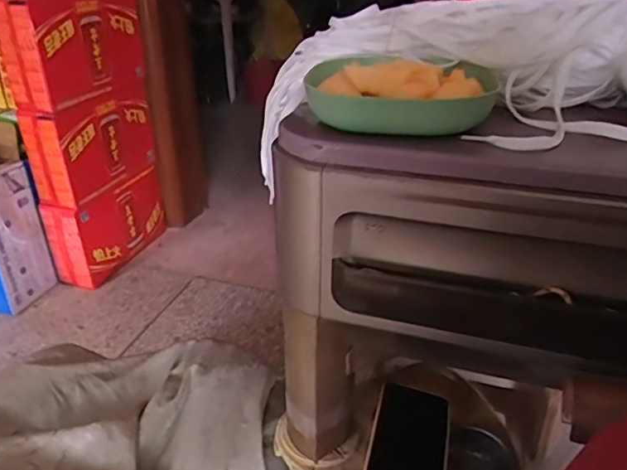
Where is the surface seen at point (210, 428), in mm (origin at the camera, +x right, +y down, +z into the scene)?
(-146, 274, 757)

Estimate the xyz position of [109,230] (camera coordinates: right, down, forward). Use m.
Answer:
(-0.639, -0.013, 1.674)

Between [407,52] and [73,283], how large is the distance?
4.803 feet

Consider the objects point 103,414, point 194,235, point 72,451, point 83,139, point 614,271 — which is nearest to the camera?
point 614,271

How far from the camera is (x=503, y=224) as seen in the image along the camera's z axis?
0.36 m

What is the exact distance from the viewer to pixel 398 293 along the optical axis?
0.41 m

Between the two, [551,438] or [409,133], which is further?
[551,438]

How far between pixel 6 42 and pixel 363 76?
1251 mm

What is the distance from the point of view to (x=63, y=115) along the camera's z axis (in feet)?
4.65

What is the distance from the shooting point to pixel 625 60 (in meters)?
0.41

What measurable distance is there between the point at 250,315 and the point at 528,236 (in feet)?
4.11

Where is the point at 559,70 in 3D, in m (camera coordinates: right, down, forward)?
(0.192, -0.129, 0.425)

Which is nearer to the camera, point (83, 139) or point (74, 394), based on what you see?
point (74, 394)

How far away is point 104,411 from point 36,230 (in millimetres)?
877

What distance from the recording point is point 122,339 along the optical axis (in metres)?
1.44

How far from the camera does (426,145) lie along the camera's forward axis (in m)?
0.37

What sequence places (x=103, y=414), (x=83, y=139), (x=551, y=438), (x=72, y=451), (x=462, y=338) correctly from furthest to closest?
1. (x=83, y=139)
2. (x=551, y=438)
3. (x=103, y=414)
4. (x=72, y=451)
5. (x=462, y=338)

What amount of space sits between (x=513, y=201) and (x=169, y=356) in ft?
2.52

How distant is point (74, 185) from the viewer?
149.8 cm

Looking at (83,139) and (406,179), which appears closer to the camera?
(406,179)

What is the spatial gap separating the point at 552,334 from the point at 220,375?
1.943ft

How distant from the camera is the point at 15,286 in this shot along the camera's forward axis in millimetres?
1493

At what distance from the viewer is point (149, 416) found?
79.5cm
